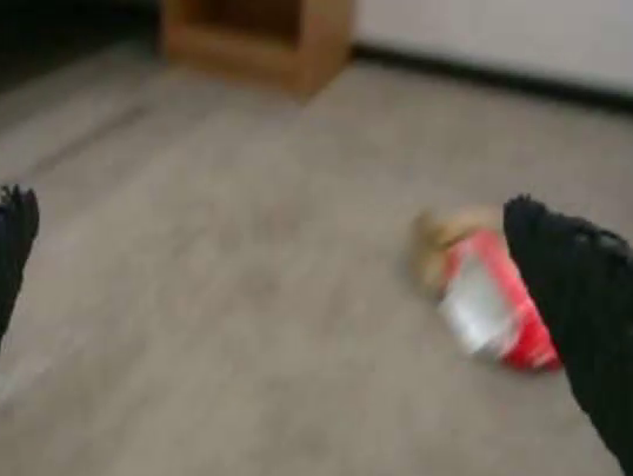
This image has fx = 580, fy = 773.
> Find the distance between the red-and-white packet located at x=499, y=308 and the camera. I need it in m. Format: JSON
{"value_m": 0.739}
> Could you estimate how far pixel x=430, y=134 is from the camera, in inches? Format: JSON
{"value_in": 49.4}
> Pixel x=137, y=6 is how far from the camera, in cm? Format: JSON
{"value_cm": 184.1}
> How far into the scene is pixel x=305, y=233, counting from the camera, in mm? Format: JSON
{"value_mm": 917}
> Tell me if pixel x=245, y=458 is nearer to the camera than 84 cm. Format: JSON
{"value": true}
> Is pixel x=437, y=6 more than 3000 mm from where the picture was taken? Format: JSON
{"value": false}
